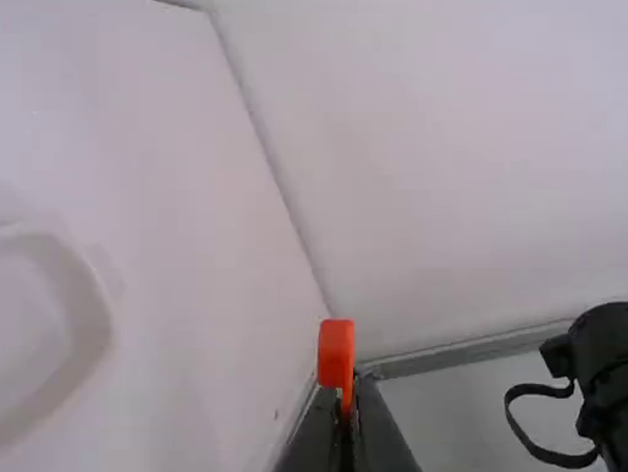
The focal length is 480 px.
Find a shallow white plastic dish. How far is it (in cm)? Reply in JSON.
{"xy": [25, 302], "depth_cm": 40.2}
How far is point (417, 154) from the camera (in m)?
0.893
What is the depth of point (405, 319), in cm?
99.5
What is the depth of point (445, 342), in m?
0.990
